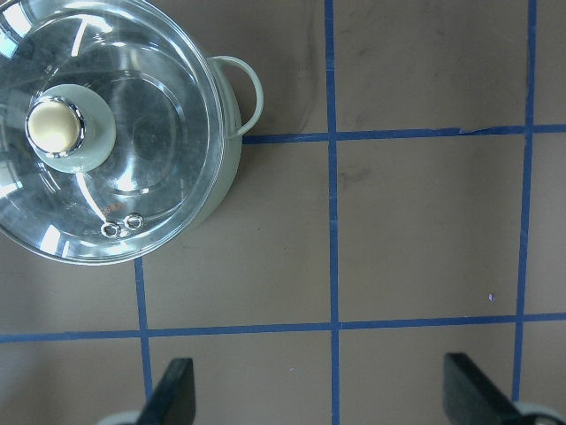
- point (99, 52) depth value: 37cm
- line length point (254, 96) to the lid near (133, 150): 16cm
